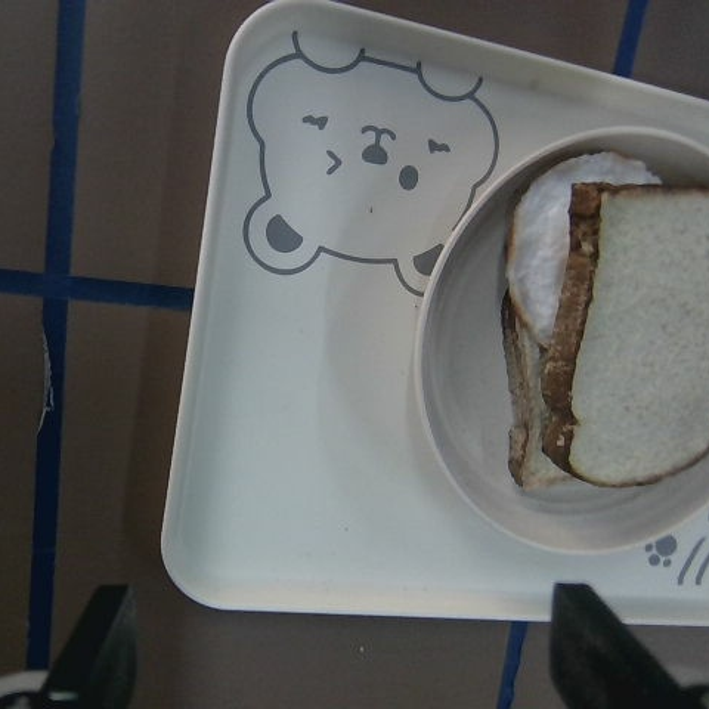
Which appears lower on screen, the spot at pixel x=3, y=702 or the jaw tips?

the spot at pixel x=3, y=702

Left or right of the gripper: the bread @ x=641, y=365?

right

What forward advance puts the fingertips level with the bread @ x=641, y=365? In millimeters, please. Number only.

141

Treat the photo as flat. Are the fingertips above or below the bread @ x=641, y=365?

below

